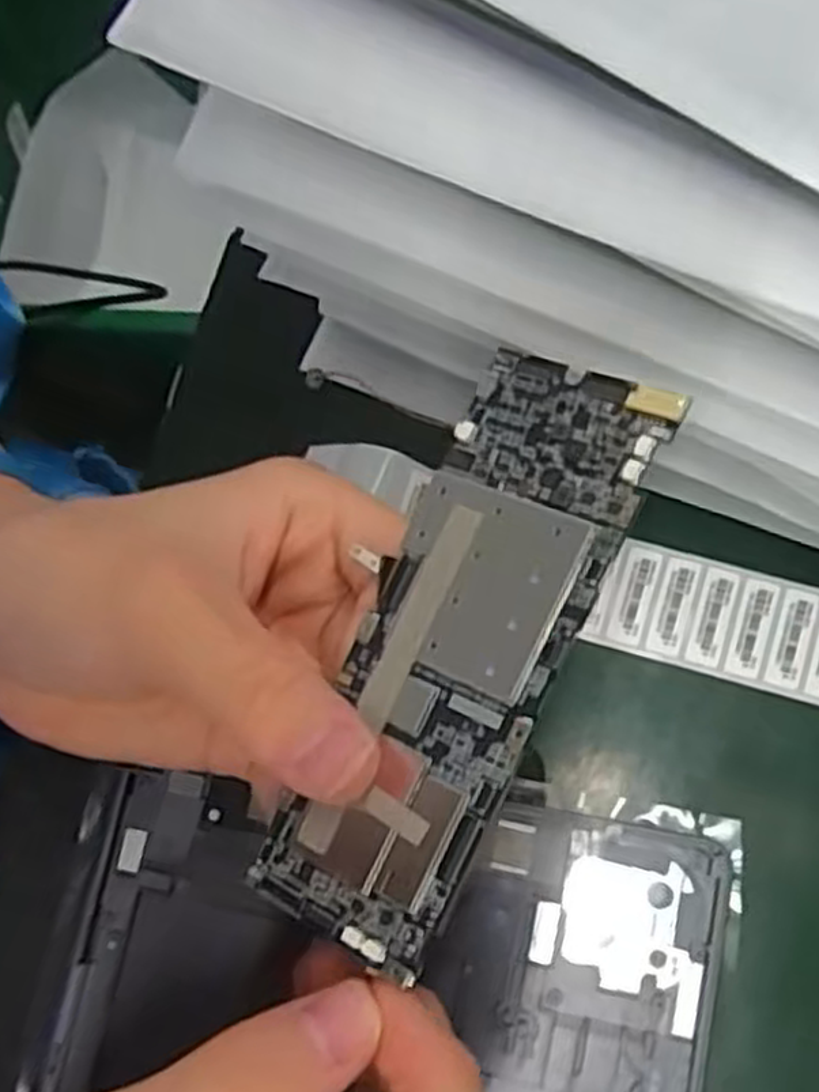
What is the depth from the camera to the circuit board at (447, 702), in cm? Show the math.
Opposite edges: (599, 373), (331, 939)
Physical span parallel to the image plane: about 12.4 cm
Span in pixels = sqrt((599 - 331)^2 + (939 - 373)^2) = 626 px
Focal length: about 970 px
Distance = focal length * physical span / span in pixels = 970 * 12.4 / 626 = 19.2 cm
